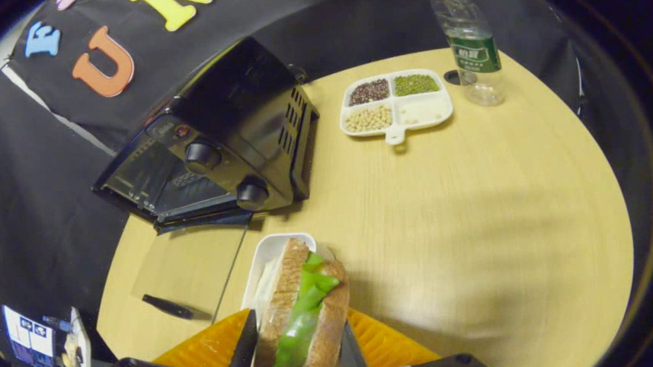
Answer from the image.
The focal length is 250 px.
Estimate depth: the lettuce-filled brown bread sandwich @ 300,315. Use millimetres. Use a full sentence. -> Along the camera's viewing axis, the lettuce-filled brown bread sandwich @ 300,315 is 106 mm out.
Could you tell me how far apart the black electric oven @ 230,132 and the lettuce-filled brown bread sandwich @ 300,315 really are (millimetres)? Use a full sentence. -> distance from the black electric oven @ 230,132 to the lettuce-filled brown bread sandwich @ 300,315 is roughly 186 mm
From where this photo was taken, how far away is the black electric oven @ 230,132 (millimetres)? Use a full sentence. -> Along the camera's viewing axis, the black electric oven @ 230,132 is 214 mm out.
Depth check: is the spot at 85,155 in front of the spot at 270,330 from the camera's point of view? Reply YES or NO. -> NO
Between the spot at 359,151 and the spot at 270,330, what's the distance (millimetres)? Use a full sentence. -> The spot at 270,330 lies at a distance from the spot at 359,151 of about 259 mm.
For this image, is the spot at 359,151 less than 600 mm away from the camera? Reply YES or NO. -> YES
distance from camera to the spot at 255,102 (millimetres)? Use a full sentence. -> From the lens, the spot at 255,102 is about 260 mm away.
